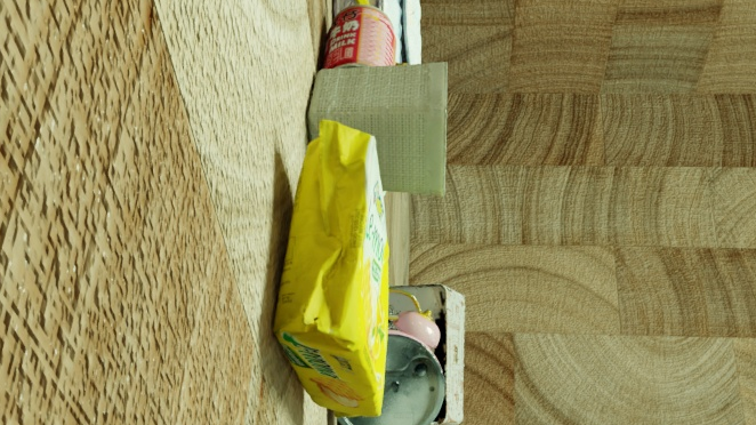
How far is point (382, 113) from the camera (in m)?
0.850
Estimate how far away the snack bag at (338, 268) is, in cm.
78.9
